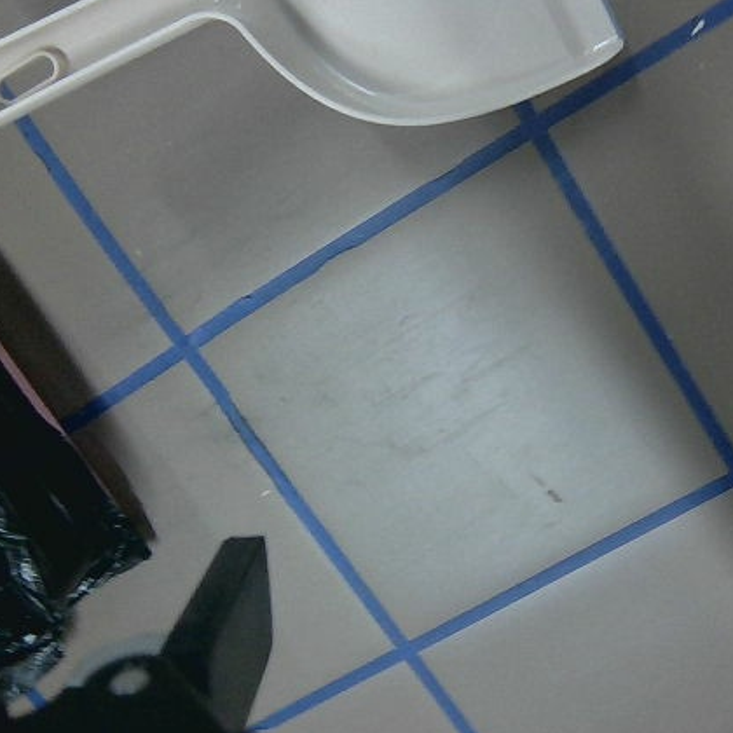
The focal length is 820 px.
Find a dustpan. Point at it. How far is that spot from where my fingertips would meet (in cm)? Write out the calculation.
Where the fingertips would meet: at (509, 545), depth ≈ 15.9 cm
Dustpan: at (404, 27), depth ≈ 42.7 cm
Ahead = object depth - fingertip depth = 42.7 - 15.9 = 26.8 cm
Right of the fingertips ≈ -3.6 cm
Down from the fingertips ≈ -20.6 cm
Total distance = √(ahead² + right² + down²) = √(26.8² + (-3.6)² + (-20.6)²) = 34.0 cm
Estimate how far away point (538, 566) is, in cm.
50.7
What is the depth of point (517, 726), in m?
0.54
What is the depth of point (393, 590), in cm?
51.7
